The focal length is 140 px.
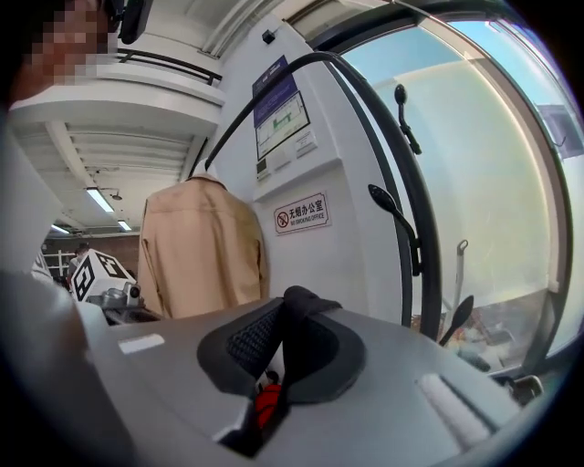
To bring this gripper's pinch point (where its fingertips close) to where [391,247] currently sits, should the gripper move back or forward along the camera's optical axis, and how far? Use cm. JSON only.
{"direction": "forward", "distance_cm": 18.7}

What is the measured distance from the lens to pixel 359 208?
0.34 m

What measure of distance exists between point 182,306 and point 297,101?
0.90 metres

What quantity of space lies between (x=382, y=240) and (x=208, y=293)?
2.033 ft

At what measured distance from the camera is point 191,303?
401 mm

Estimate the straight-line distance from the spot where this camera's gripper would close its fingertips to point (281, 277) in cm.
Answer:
50.6

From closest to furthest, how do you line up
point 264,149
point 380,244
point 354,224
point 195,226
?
point 380,244 < point 354,224 < point 195,226 < point 264,149

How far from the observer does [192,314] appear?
0.39 m

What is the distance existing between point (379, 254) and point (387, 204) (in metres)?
0.23

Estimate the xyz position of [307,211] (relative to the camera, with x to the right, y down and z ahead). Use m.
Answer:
(0.063, -0.071, 0.497)

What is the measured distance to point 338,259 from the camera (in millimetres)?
416

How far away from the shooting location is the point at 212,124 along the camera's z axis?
112.0cm

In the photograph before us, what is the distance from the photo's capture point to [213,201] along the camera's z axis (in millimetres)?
562

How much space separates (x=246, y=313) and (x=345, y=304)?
0.41 meters

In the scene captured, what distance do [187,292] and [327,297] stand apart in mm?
496

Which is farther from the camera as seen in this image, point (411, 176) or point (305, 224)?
point (305, 224)

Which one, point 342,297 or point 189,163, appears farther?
point 189,163

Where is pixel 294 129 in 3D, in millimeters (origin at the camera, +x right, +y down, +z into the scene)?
(18, -392, 464)

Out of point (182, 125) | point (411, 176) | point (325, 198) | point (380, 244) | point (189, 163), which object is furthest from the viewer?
point (189, 163)

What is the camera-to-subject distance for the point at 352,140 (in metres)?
0.33

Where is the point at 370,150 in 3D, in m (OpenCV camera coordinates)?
(0.213, -0.212, 0.307)

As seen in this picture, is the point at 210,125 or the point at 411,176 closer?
the point at 411,176

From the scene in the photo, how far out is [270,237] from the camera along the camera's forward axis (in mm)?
631

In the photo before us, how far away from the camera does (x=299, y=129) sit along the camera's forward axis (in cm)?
44.6

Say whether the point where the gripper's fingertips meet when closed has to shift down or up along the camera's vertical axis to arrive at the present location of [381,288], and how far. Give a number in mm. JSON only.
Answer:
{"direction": "down", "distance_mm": 100}

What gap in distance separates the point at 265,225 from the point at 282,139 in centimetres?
39.3

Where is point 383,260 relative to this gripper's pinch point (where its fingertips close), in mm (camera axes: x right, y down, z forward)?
(244, 23, 200)
